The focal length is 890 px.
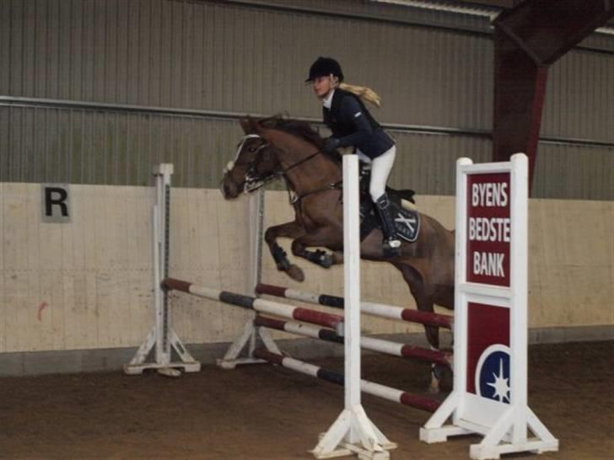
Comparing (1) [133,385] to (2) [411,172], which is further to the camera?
(2) [411,172]

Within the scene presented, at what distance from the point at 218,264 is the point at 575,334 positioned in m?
4.38

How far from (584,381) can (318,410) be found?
8.62 feet

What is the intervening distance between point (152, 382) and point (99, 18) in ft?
11.9

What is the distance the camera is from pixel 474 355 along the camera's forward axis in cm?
479

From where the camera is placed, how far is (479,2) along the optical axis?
9.77m

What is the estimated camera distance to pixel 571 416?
578cm

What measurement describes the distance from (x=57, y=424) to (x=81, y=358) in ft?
6.78

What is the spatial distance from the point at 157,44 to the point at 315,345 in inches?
131

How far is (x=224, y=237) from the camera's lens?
8.09 meters

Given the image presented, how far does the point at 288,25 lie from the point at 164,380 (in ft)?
13.9

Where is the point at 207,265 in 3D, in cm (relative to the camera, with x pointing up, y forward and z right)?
(-32, 800, -89)

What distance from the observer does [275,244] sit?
19.7ft

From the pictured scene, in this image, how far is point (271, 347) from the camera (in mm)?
7668

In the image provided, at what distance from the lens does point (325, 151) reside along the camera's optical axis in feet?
19.7

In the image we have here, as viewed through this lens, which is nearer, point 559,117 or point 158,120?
point 158,120

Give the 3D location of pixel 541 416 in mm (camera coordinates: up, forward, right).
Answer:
(-1206, 5773, 1517)

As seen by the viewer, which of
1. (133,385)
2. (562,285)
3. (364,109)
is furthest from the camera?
(562,285)

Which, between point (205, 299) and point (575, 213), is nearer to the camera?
point (205, 299)

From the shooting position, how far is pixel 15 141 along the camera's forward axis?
822 cm

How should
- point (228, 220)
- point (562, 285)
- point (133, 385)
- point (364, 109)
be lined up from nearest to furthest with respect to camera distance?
point (364, 109), point (133, 385), point (228, 220), point (562, 285)

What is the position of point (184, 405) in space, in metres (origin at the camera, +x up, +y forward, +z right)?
(-1.18, 6.01, -0.82)

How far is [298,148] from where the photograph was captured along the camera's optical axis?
20.4 feet
